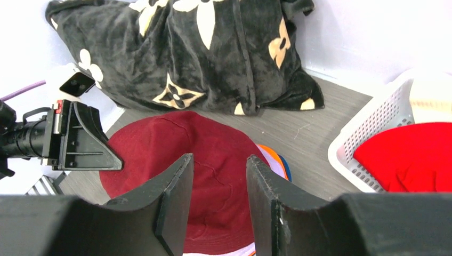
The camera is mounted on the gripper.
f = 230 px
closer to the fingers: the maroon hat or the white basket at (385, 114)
the maroon hat
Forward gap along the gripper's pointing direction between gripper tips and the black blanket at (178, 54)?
36.3 cm
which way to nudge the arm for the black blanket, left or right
left
